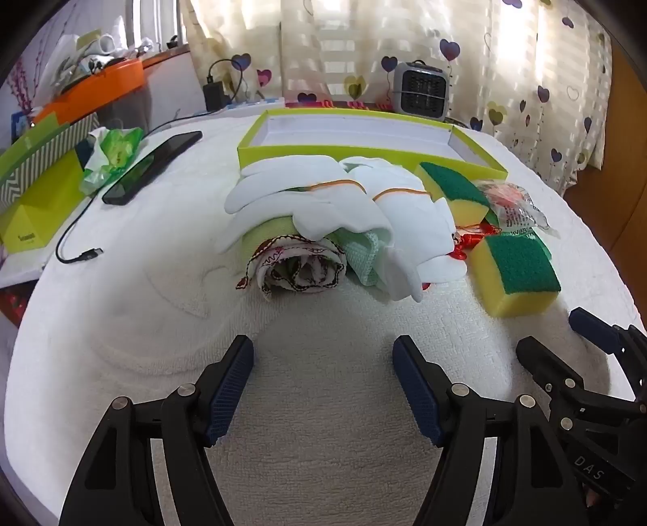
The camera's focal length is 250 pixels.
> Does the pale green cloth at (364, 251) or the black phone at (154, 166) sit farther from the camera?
The black phone
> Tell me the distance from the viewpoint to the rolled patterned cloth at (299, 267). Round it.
Roughly 0.12 meters
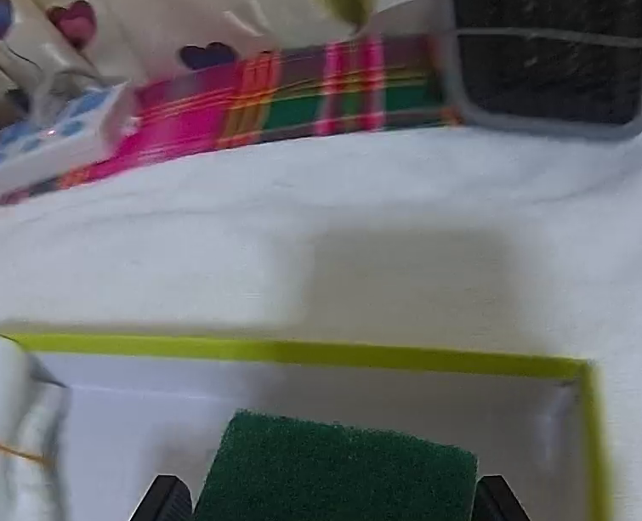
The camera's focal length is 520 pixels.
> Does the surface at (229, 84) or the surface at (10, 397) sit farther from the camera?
The surface at (229, 84)
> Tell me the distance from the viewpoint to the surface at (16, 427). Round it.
Roughly 0.16 meters
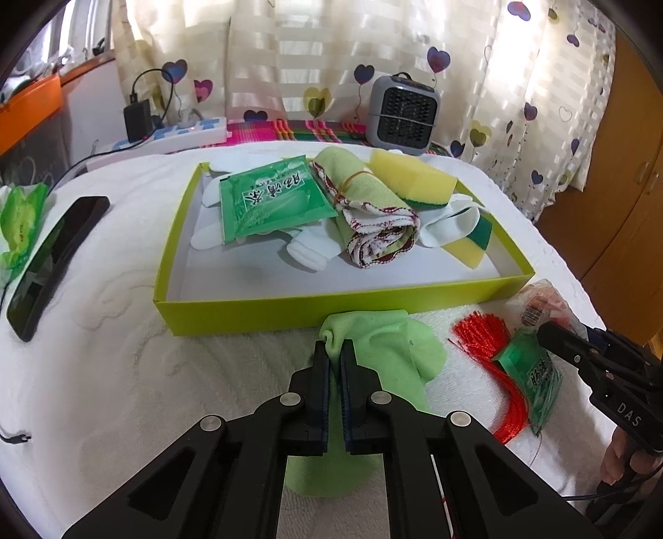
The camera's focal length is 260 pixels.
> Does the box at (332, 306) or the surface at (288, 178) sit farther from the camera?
The surface at (288, 178)
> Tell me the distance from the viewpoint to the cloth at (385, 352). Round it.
Roughly 0.12 meters
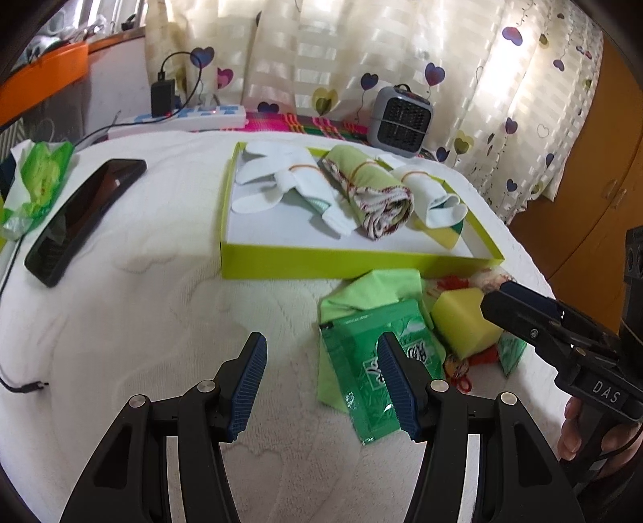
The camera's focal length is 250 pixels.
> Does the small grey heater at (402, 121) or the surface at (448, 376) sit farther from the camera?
The small grey heater at (402, 121)
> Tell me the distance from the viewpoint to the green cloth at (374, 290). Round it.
Roughly 0.17 meters
